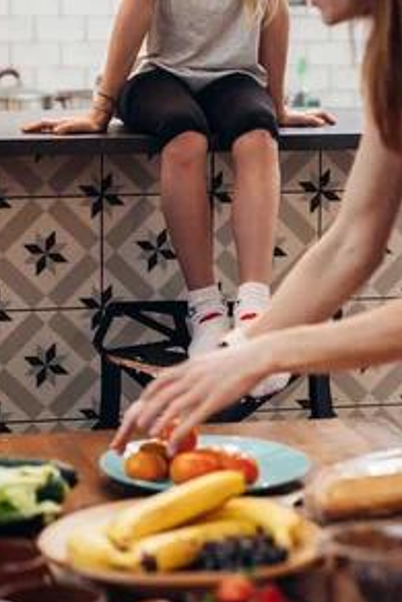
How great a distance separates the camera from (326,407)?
3643 mm

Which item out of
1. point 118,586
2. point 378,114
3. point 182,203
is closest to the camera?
point 118,586

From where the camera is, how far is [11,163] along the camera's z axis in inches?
145

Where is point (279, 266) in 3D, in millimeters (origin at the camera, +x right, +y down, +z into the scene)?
(183, -80, 3848)

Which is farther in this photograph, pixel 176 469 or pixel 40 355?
pixel 40 355

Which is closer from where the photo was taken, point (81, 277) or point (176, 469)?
point (176, 469)

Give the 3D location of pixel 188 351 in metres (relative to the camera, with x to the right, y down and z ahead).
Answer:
(-0.03, 0.11, 3.59)

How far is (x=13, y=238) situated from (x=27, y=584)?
2.11 meters

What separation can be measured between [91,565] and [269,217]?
6.19 feet

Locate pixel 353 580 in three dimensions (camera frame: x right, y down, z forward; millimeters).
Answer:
(139, 255, 1517)

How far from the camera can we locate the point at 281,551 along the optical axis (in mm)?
1758

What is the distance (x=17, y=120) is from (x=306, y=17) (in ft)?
10.5

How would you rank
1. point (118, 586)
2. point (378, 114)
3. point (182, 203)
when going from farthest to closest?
point (182, 203)
point (378, 114)
point (118, 586)

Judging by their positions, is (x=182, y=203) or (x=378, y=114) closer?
(x=378, y=114)

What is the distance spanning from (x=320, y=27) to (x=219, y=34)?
3.22 metres

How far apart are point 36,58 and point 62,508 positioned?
15.9 feet

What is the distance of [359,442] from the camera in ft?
7.83

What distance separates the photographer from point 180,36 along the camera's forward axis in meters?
3.85

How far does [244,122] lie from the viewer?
3.58m

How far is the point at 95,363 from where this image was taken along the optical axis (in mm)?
3826

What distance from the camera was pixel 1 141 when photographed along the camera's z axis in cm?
346

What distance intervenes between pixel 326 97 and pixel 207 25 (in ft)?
10.5

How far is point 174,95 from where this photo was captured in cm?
363
